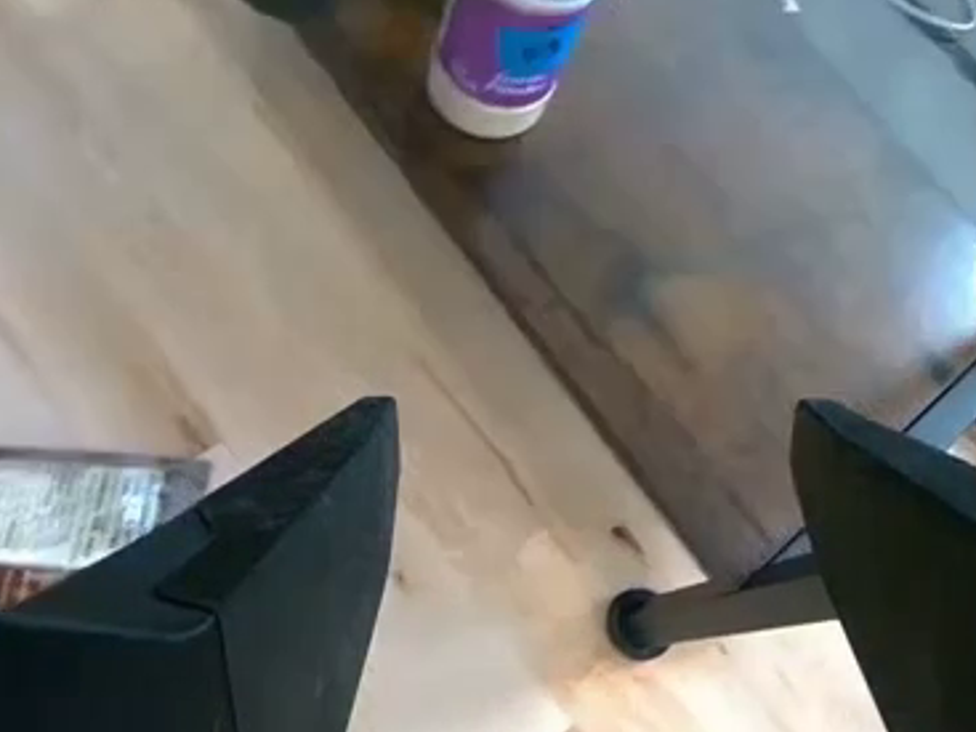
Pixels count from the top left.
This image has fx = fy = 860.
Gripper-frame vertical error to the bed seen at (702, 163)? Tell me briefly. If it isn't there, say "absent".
absent

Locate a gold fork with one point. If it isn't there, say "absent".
absent

